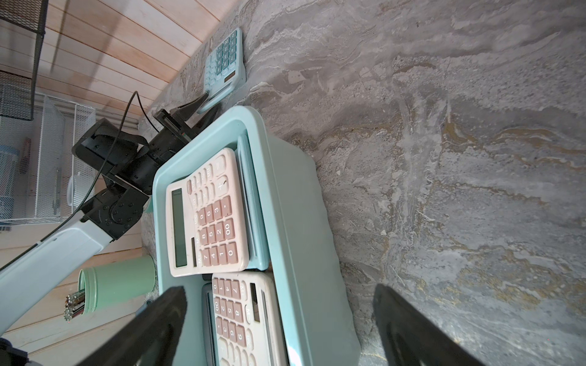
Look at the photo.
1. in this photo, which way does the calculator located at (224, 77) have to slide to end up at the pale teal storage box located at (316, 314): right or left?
right
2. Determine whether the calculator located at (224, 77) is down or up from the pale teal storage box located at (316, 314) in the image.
up
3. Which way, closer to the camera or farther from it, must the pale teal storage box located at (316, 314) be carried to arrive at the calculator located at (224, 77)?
farther
